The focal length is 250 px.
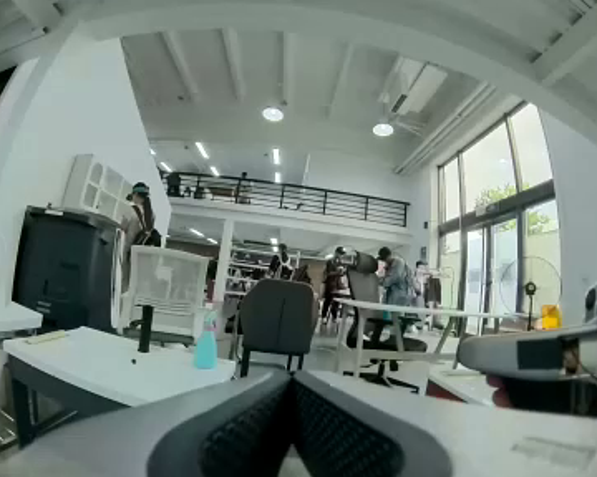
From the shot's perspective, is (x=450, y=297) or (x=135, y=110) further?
(x=450, y=297)

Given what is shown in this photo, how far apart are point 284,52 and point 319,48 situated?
2.411ft

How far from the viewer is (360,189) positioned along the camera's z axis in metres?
6.689

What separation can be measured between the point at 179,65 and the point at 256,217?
429.7 centimetres

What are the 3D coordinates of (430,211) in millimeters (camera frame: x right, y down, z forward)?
(3097, -648, 5548)

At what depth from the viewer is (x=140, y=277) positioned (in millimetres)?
1240

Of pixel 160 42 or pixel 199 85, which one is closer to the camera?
pixel 160 42

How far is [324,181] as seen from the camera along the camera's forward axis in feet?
22.230

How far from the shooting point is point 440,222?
18.088ft

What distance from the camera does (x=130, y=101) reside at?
3038 millimetres

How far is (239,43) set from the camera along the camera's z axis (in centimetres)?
468.2

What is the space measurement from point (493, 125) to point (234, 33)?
5.491 m

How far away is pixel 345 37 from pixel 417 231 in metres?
5.534

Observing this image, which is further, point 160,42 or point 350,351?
point 160,42

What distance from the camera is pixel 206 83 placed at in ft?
19.032

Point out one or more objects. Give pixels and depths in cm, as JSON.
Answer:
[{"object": "spray bottle", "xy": [206, 343], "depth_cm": 77.9}]

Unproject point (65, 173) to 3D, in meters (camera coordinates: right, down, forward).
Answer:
(-2.551, -0.746, 2.071)

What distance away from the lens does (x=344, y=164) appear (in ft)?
22.216
